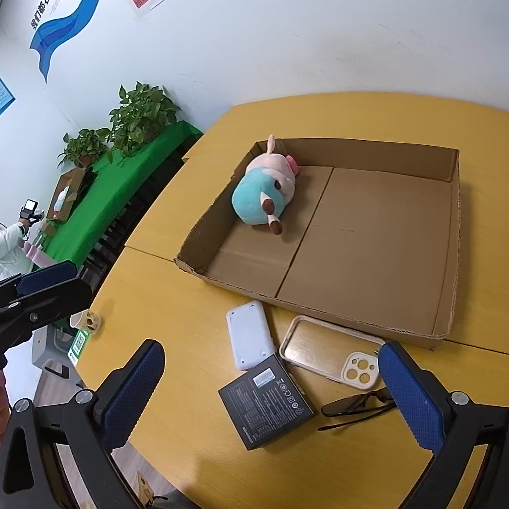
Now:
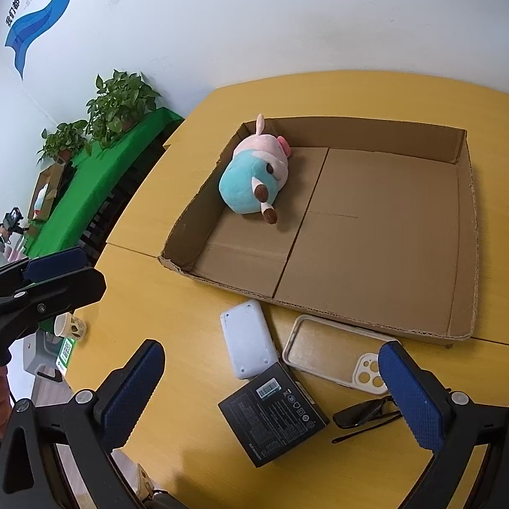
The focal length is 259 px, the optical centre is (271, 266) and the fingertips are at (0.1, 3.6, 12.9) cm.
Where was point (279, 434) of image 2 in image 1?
[270, 419]
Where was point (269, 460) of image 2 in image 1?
[259, 444]
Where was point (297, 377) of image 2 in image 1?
[290, 370]
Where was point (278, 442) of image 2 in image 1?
[269, 427]
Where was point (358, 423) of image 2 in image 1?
[342, 413]
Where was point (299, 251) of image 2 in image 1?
[300, 260]
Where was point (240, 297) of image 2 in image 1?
[245, 298]
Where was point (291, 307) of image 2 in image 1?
[290, 308]
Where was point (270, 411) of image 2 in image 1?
[264, 398]
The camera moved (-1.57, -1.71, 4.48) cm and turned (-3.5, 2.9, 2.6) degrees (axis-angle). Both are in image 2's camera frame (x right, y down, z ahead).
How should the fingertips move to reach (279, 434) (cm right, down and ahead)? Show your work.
In image 1: (270, 419)
Lens distortion: too large to triangulate
Depth ≈ 24.6 cm
Right of the camera ≈ 0.9 cm
Down from the camera ≈ 18.9 cm
From the fingertips = (right, down, depth) - fingertips = (0.9, 18.9, 24.6) - (0.1, 3.6, 12.9) = (0.8, 15.3, 11.7) cm
If I closed now, would that point be between the fingertips? no
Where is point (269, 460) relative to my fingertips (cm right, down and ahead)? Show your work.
In image 1: (259, 444)
Lens distortion: too large to triangulate
Depth ≈ 23.4 cm
Right of the camera ≈ -0.2 cm
Down from the camera ≈ 22.1 cm
From the fingertips = (right, down, depth) - fingertips = (-0.2, 22.1, 23.4) - (0.1, 3.6, 12.9) = (-0.3, 18.5, 10.5) cm
If I closed now, would that point be between the fingertips? no
